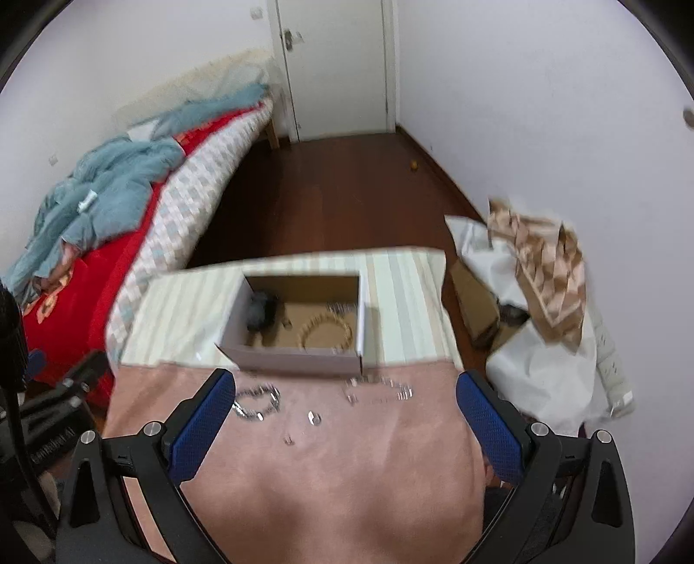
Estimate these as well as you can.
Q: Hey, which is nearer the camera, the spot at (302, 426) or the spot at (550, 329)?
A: The spot at (302, 426)
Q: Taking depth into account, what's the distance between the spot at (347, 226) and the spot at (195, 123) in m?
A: 1.3 m
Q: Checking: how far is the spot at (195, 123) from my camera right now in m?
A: 1.3 m
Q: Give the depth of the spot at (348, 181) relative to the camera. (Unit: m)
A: 1.5 m
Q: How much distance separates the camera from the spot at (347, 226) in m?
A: 1.2 m
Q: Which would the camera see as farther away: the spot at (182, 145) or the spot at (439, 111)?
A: The spot at (439, 111)
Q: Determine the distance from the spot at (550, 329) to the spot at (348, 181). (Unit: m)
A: 1.3 m
